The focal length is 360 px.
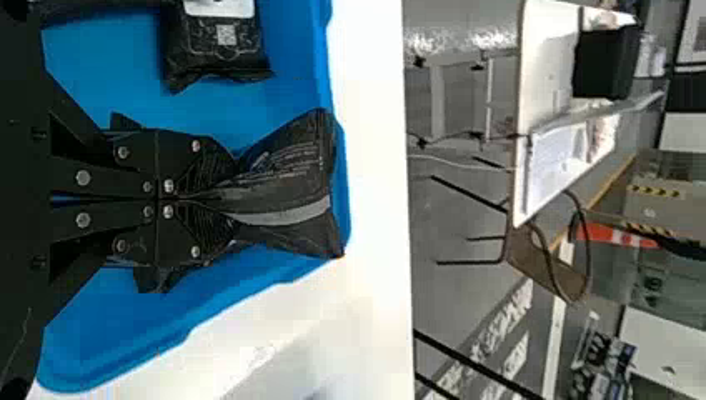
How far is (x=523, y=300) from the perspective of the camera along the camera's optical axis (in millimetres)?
3604

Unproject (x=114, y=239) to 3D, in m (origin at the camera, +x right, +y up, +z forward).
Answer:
(-0.091, -0.015, 0.135)

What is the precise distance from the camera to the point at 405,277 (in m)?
0.566

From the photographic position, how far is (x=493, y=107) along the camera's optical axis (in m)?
2.377

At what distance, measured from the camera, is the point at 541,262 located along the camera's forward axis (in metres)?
1.882

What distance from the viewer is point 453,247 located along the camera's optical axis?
2.324m

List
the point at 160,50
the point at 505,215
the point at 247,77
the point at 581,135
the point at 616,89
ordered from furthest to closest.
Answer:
the point at 505,215 → the point at 581,135 → the point at 616,89 → the point at 247,77 → the point at 160,50

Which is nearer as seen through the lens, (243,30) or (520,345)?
(243,30)

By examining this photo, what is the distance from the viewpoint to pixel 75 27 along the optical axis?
230mm

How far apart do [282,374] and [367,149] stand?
28.7 centimetres

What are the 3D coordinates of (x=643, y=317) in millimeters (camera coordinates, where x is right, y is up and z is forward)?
(6837, -2804, 8404)

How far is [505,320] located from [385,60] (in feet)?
11.263

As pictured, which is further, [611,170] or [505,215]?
[611,170]

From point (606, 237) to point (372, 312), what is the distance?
4.728m

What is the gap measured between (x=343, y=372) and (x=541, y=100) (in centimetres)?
90.2

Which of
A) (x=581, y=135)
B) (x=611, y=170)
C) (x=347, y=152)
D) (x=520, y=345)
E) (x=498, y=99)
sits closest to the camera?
(x=347, y=152)

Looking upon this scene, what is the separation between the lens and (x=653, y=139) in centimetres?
827.9

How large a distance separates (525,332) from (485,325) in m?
1.237

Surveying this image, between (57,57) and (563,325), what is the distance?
20.895 ft

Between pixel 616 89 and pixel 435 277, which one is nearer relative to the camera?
pixel 616 89

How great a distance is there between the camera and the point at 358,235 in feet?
1.542

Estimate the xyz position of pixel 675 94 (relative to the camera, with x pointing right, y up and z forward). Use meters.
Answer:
(7.098, 2.308, 7.875)

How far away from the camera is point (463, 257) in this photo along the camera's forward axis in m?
2.442
